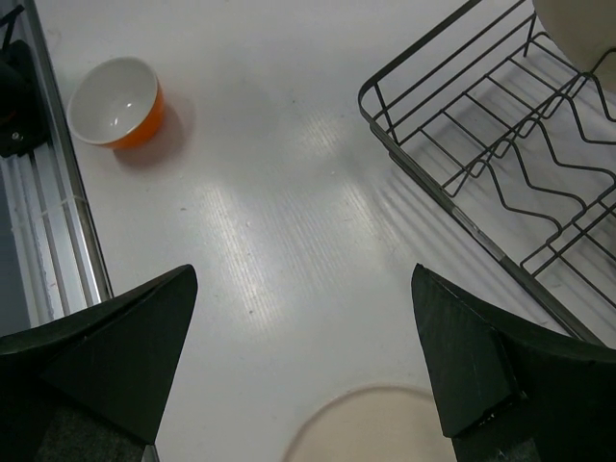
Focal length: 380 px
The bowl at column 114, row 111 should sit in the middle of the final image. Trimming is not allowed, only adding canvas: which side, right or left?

left

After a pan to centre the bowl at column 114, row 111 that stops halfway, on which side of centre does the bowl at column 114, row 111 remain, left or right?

left

